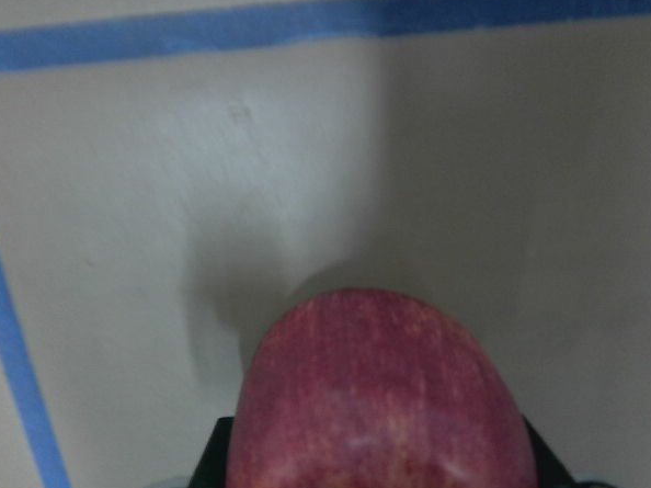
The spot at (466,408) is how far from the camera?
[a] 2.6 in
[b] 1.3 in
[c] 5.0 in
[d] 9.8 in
[c] 5.0 in

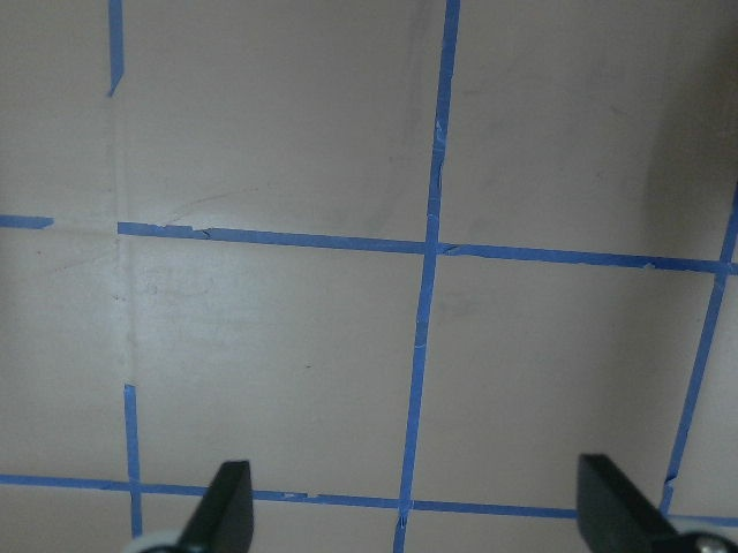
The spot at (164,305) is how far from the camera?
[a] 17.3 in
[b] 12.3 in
[a] 17.3 in

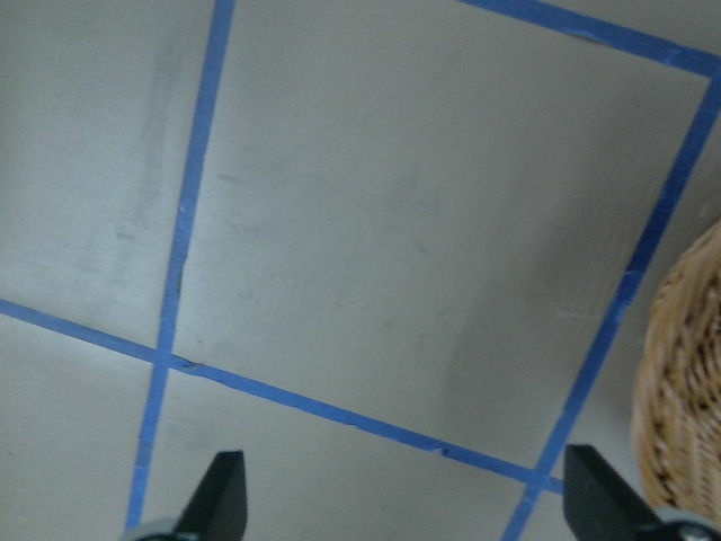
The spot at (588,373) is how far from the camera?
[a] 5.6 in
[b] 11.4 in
[b] 11.4 in

